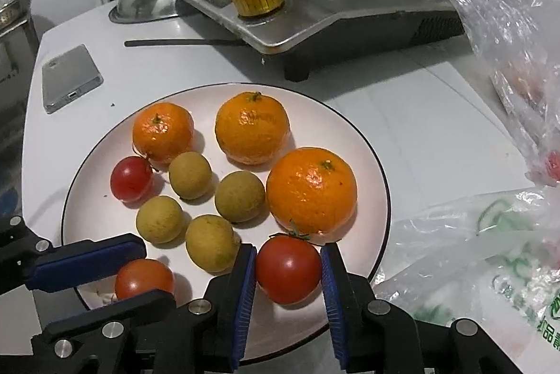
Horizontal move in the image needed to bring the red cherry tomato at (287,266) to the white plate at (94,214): left.
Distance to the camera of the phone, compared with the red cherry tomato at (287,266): farther.
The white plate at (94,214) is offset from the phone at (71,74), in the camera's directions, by 15.4 cm to the right, 14.6 cm down and 12.9 cm back.
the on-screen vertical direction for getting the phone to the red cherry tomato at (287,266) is down
